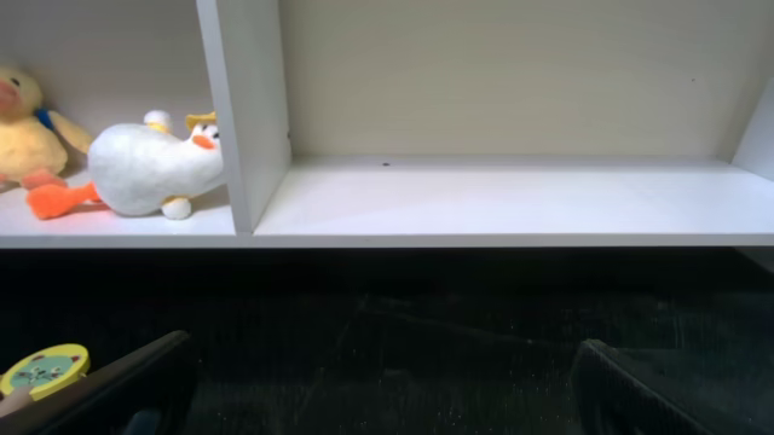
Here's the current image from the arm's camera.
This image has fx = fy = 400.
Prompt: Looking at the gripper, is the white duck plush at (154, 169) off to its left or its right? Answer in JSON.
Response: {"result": "left"}

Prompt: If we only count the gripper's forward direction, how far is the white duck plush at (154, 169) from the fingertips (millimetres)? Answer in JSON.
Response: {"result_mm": 219}

